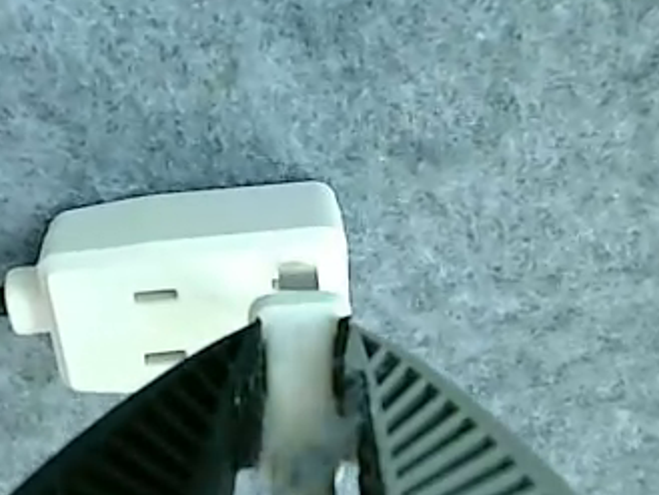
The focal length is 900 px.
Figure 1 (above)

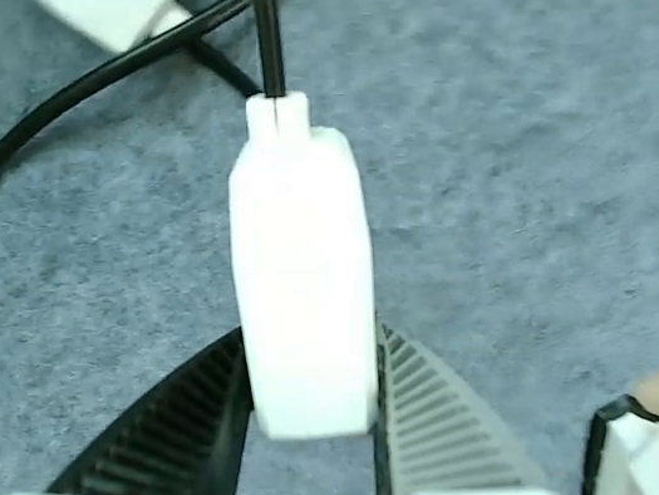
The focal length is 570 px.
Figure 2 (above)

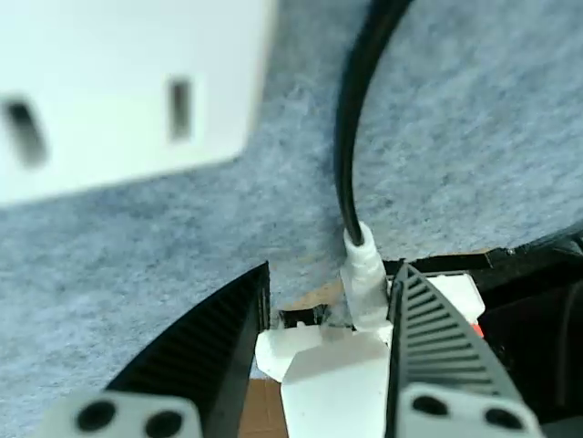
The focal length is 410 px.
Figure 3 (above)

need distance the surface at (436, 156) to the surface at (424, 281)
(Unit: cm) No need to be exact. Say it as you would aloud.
Four centimetres
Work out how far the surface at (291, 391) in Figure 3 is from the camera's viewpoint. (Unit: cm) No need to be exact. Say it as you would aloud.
Thirteen centimetres
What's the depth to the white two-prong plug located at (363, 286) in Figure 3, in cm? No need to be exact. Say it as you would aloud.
Twelve centimetres
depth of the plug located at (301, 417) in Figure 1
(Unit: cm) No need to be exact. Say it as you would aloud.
Thirteen centimetres
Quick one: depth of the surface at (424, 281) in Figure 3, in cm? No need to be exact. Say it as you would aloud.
Eleven centimetres
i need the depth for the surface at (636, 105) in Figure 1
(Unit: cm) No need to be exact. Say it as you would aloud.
Sixteen centimetres
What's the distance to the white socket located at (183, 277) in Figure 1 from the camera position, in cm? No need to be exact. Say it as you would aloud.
Fifteen centimetres
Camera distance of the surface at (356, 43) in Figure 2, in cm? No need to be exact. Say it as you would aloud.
Sixteen centimetres
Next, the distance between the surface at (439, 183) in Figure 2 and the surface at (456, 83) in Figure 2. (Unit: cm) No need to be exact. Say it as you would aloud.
Three centimetres
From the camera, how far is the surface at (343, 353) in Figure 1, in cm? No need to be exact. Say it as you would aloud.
Twelve centimetres
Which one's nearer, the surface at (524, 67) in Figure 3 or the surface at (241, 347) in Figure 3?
The surface at (524, 67) in Figure 3
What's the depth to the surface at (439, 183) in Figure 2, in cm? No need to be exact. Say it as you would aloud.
Eighteen centimetres
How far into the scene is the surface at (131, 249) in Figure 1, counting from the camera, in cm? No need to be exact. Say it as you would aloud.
Fifteen centimetres
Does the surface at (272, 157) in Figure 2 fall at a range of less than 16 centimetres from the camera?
Yes
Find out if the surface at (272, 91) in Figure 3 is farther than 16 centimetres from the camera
No
